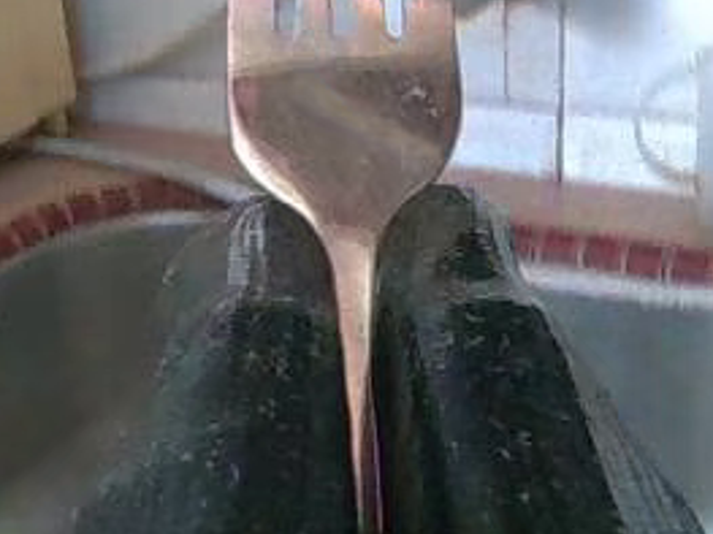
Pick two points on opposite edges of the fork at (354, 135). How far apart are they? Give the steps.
Physical size: about 2.2 cm
Edges: (231, 135), (456, 135)
Size in the image = 456 - 231 = 225 px
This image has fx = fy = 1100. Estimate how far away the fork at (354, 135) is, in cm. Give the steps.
Depth = focal length * physical size / size in the image = 1100 * 2.2 / 225 = 10.8 cm
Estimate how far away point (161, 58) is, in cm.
67.4
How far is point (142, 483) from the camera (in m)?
0.063
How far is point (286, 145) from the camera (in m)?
0.108
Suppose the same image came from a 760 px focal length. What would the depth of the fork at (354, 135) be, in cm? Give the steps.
Depth = focal length * physical size / size in the image = 760 * 2.2 / 225 = 7.4 cm
